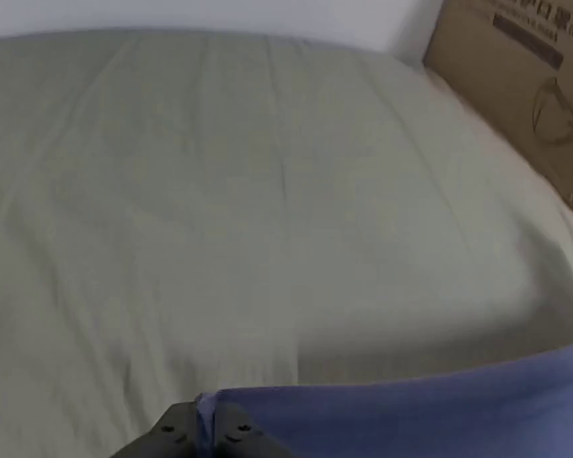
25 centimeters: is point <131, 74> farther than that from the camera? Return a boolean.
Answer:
True
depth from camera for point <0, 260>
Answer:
24.7 centimeters.
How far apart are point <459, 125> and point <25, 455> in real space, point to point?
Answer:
80.1 centimeters.
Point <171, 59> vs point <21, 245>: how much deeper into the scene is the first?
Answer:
31.6 centimeters.
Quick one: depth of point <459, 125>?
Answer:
69.2 centimeters.
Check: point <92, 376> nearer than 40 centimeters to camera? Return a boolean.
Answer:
True
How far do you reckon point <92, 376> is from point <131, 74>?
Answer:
46.6 centimeters.
